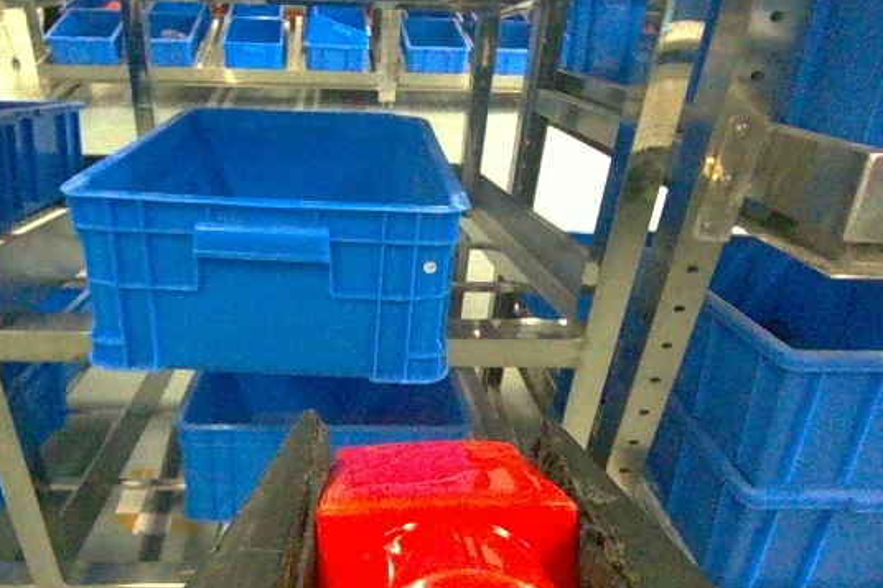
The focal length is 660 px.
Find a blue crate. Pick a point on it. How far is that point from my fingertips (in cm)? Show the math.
Where the fingertips would meet: at (421, 440), depth: about 10.1 cm
Blue crate: at (236, 216), depth: about 51.2 cm
Ahead = object depth - fingertip depth = 51.2 - 10.1 = 41.1 cm
Right of the fingertips: about -10.6 cm
Down from the fingertips: about -8.0 cm
Straight-line distance = sqrt(ahead^2 + right^2 + down^2) = sqrt(41.1^2 + (-10.6)^2 + (-8.0)^2) = 43.2 cm
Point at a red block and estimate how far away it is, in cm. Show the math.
Location: (448, 544)
Edges: (318, 555), (575, 555)
Size in the image = 575 - 318 = 257 px
Actual size: about 2.8 cm
Distance from the camera = focal length * actual size / size in the image = 660 * 2.8 / 257 = 7.2 cm
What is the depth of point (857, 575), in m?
0.791
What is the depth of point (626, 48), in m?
0.998
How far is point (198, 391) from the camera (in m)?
1.024
